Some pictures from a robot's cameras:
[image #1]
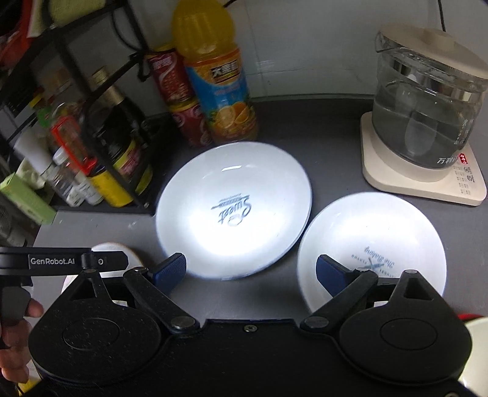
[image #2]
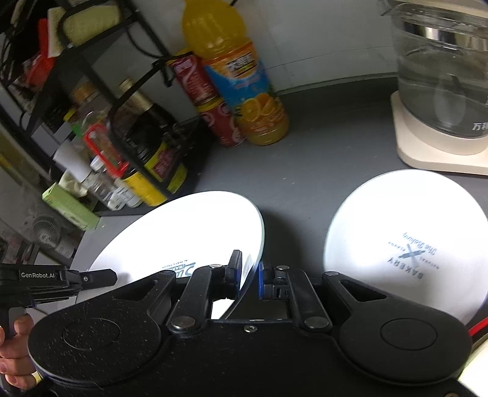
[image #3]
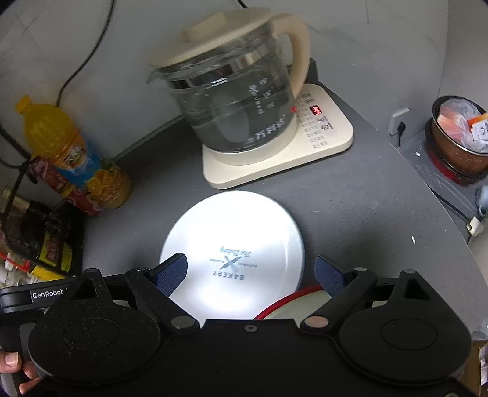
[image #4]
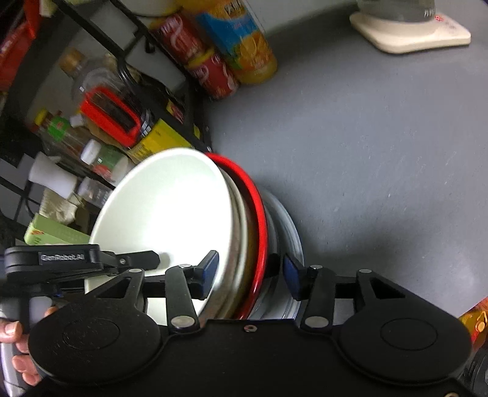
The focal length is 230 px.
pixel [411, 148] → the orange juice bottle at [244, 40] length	28 centimetres
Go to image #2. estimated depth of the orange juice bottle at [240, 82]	28 centimetres
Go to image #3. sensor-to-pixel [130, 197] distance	39 centimetres
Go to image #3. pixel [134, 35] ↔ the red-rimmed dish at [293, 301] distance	40 centimetres
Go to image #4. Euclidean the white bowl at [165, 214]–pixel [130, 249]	5 centimetres
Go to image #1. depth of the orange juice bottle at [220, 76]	26 centimetres
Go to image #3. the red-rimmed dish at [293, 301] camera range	14 centimetres
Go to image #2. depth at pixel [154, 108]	35 centimetres
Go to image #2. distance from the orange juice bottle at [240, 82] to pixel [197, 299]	28 centimetres
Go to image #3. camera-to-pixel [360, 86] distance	46 centimetres
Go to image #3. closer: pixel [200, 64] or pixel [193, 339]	Pixel [193, 339]
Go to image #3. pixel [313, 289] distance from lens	15 centimetres
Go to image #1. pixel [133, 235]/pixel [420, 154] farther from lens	Pixel [133, 235]
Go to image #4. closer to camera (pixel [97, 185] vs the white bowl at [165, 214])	The white bowl at [165, 214]
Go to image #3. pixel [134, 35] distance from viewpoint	25 centimetres
